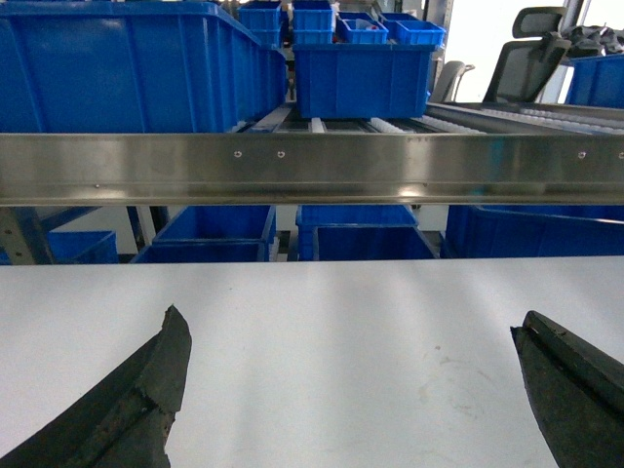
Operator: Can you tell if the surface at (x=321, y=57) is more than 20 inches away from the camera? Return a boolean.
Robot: true
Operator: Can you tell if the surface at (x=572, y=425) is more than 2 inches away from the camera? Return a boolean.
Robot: true
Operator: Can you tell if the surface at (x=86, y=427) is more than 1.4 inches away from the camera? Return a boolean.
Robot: true
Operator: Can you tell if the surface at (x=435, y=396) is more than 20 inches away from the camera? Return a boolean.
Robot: false
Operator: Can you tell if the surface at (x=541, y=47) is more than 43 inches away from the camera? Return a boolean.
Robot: true
